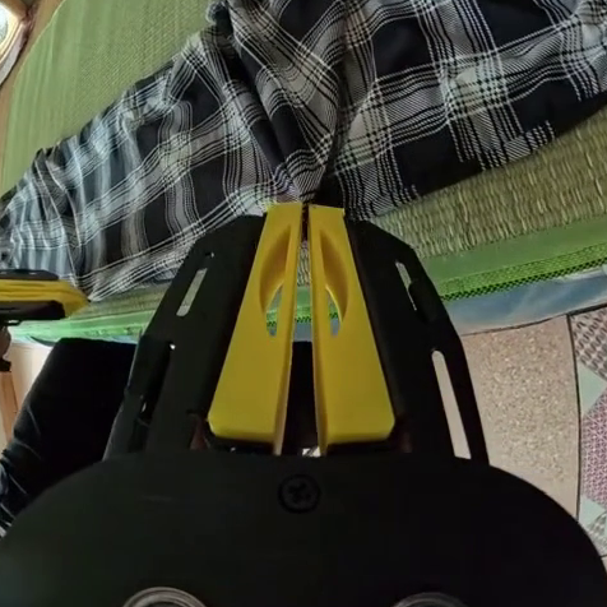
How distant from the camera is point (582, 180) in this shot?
0.146m

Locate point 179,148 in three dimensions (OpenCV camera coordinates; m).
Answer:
(-0.110, -0.130, 0.280)

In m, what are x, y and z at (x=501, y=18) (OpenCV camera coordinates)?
(0.111, -0.147, 0.135)

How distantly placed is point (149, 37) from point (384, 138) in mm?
334

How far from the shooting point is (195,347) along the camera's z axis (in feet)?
0.250

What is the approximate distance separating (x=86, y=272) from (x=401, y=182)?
37.9cm

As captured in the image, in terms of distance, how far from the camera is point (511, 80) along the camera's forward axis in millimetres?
144

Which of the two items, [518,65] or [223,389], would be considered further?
[518,65]

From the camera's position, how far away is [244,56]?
217 millimetres

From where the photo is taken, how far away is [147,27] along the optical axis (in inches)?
12.58

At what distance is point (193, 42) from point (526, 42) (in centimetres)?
25.8

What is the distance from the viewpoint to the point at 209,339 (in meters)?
0.077

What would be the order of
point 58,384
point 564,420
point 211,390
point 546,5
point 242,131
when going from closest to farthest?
point 211,390
point 546,5
point 242,131
point 58,384
point 564,420

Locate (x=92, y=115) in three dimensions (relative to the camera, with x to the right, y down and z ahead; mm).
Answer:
(-289, -237, 388)

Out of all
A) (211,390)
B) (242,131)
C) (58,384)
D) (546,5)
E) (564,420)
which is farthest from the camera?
(564,420)

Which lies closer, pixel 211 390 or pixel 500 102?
pixel 211 390

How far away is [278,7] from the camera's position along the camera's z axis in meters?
0.197

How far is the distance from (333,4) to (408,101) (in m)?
0.089

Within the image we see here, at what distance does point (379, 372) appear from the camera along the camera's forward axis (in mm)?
75

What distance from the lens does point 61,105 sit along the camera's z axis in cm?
45.2

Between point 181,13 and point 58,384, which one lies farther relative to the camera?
point 58,384

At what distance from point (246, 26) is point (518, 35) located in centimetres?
19.1
